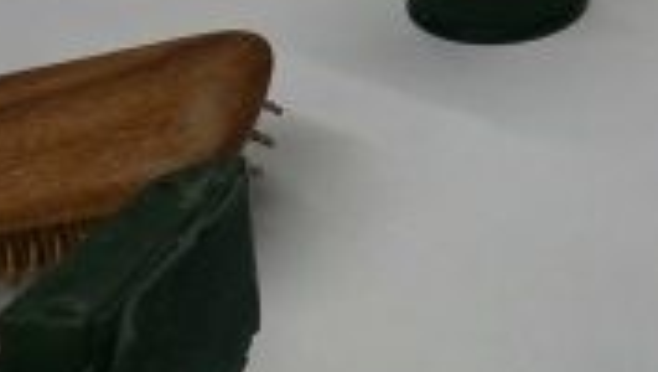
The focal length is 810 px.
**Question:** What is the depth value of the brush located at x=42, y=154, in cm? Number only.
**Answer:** 23.2

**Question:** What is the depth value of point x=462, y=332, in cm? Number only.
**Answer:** 21.5

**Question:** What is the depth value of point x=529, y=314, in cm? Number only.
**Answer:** 21.5

